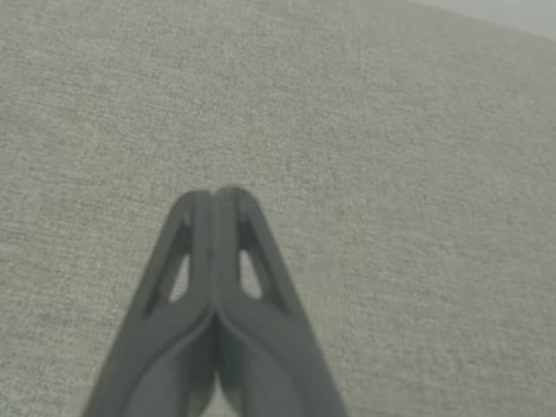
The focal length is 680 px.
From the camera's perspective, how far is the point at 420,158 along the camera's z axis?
308 millimetres

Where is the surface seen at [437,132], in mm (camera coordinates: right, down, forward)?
(76, -37, 328)

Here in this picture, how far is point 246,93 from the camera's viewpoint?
1.011ft

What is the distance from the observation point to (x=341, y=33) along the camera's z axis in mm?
387

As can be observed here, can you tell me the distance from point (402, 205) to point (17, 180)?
0.490 feet

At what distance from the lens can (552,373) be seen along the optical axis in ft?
0.800

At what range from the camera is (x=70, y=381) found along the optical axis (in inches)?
7.52

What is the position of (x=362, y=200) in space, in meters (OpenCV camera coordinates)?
(0.034, -0.004, 0.277)

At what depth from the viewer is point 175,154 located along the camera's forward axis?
0.266 meters

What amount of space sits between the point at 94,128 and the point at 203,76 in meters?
0.066

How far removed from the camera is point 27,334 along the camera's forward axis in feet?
0.643

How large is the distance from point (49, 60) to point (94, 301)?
12.9cm

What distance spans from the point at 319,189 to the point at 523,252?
8.6 centimetres

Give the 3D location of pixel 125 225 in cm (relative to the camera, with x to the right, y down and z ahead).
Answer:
(-5.3, 0.5, 23.4)

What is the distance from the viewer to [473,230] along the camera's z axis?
28.2 cm

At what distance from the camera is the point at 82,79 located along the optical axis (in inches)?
11.21

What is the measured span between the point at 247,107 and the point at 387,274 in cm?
10.0

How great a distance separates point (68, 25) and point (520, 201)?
0.728 ft
